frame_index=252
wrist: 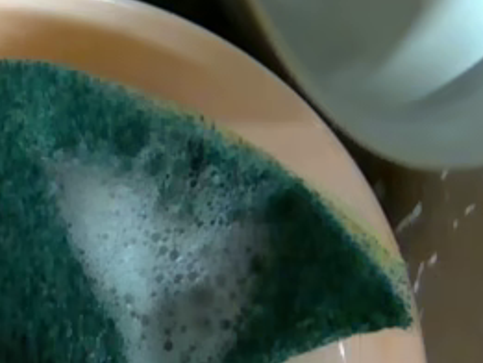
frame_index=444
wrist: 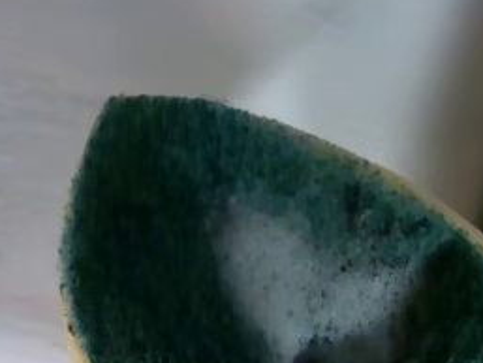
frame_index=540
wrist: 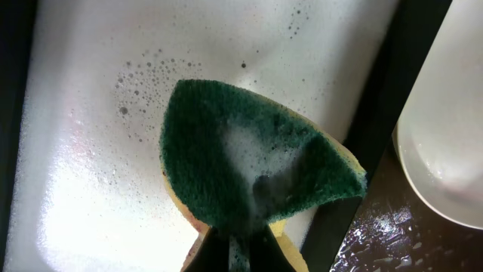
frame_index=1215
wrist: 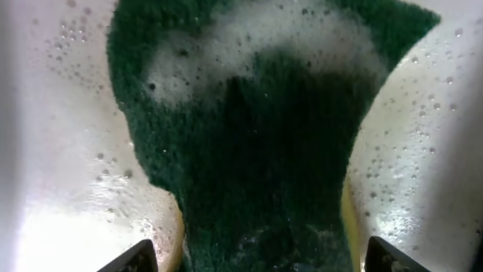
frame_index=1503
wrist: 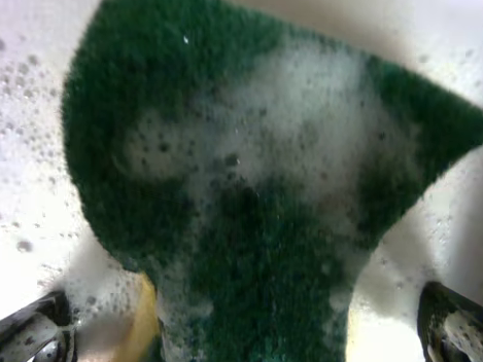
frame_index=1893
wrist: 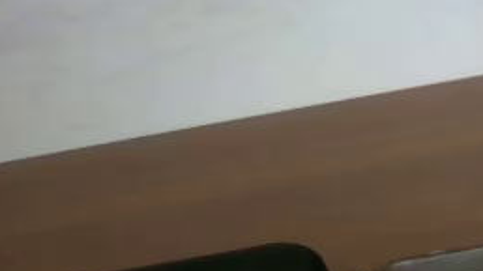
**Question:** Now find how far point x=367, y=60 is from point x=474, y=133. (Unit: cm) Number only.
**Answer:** 14.4

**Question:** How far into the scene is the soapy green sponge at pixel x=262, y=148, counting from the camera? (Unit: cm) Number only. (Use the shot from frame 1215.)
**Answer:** 8.7

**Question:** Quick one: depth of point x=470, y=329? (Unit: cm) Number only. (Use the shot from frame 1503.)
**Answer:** 7.0

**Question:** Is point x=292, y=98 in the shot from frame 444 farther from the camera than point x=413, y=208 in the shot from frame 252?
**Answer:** no

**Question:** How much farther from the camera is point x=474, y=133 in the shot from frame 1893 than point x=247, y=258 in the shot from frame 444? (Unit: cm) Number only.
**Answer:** 47.6

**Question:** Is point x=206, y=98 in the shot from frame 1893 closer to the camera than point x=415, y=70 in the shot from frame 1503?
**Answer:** no

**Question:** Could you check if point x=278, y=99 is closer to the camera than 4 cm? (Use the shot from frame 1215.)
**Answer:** no

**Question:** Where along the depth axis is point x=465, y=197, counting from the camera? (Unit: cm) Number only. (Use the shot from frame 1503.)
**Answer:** 8.4

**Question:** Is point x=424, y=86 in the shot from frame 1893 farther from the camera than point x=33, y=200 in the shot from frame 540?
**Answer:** yes

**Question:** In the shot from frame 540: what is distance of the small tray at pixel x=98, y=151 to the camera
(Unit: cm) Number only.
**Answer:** 14.2

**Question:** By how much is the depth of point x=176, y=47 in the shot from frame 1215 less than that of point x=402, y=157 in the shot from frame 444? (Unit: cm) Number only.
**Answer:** 6.0

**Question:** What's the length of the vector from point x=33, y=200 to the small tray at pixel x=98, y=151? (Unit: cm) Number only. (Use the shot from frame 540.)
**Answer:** 5.1

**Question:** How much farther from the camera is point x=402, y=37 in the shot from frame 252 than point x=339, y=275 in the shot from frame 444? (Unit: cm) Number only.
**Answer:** 8.1

